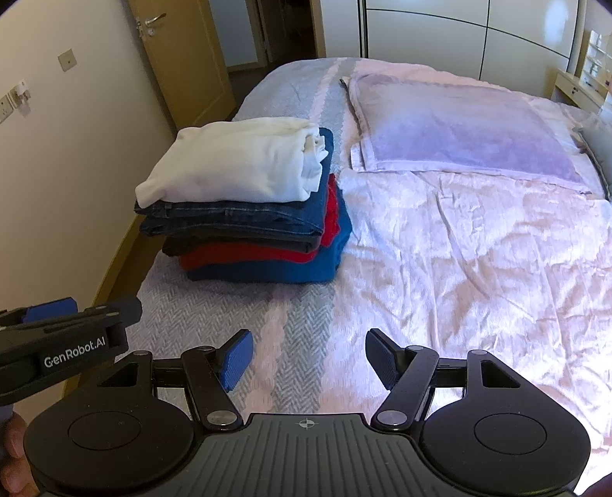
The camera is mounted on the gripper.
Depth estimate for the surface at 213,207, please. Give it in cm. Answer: 34.8 cm or so.
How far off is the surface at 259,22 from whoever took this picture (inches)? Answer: 92.8 in or so.
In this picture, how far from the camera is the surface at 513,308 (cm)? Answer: Depth: 41.0 cm.
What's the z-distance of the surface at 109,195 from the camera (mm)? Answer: About 1202 mm.
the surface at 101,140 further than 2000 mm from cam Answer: no
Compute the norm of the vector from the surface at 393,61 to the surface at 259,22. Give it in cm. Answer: About 166.1 cm.
